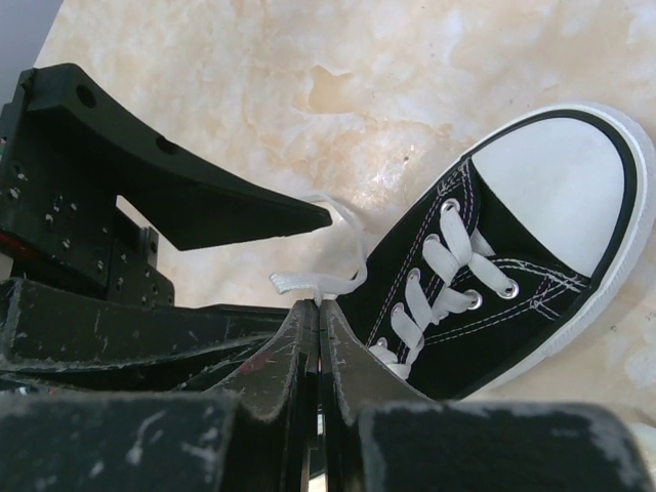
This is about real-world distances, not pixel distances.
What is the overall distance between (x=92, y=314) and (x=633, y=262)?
194 millimetres

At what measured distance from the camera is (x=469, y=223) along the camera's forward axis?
18.3 cm

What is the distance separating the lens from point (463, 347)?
19.9 cm

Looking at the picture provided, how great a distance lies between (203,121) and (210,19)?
76 mm

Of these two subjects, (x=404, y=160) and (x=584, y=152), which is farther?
(x=404, y=160)

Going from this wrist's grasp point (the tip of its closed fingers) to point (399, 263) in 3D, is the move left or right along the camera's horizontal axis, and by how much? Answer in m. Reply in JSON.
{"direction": "right", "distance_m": 0.037}

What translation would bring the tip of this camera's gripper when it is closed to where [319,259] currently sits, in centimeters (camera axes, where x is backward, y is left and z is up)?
(-12.2, 0.2, 1.3)

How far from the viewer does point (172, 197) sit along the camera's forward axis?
179mm

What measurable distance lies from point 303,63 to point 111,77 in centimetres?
20.7

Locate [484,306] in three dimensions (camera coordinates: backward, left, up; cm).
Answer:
(-19.2, -6.8, -2.7)

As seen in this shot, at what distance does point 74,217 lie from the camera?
0.490 feet

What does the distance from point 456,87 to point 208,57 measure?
0.191 meters

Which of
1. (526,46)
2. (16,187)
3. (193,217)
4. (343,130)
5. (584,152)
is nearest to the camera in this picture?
(16,187)

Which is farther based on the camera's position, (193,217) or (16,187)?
(193,217)

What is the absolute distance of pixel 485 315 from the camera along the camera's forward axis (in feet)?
0.633

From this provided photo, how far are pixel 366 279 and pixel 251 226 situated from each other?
0.207 feet

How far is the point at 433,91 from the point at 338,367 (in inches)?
7.62

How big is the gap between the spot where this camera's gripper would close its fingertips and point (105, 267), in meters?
0.080

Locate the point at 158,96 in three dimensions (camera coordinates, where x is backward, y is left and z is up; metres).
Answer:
(-0.356, 0.136, 0.120)

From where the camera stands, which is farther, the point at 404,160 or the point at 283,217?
the point at 404,160

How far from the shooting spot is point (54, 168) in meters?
0.144

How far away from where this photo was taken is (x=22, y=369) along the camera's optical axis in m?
0.105

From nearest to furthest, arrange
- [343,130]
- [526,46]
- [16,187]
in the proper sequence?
1. [16,187]
2. [526,46]
3. [343,130]

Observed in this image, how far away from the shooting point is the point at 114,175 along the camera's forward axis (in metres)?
0.164

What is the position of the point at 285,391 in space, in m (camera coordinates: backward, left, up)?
(-0.076, 0.007, -0.025)

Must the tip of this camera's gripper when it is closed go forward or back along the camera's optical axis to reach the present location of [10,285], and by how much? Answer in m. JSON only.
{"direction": "back", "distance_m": 0.041}

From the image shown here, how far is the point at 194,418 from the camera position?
33 mm
